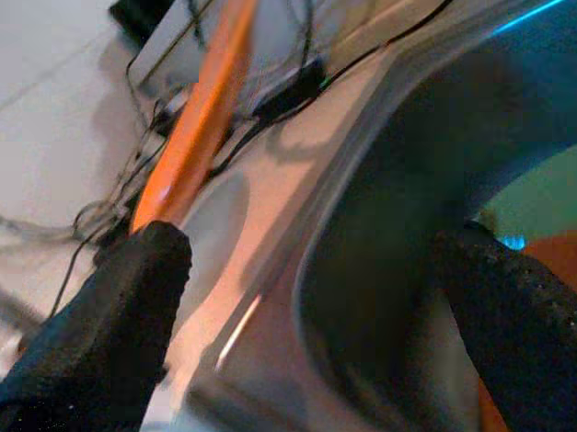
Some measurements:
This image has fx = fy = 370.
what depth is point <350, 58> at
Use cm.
It's roughly 52.3cm from the lens.

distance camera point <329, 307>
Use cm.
Approximately 28.2cm.

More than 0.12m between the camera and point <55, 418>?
No

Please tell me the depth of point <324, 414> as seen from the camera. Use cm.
About 18.0cm from the camera.

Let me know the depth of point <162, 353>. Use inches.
3.2in from the camera.

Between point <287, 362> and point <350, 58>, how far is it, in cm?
Approximately 44.4cm.

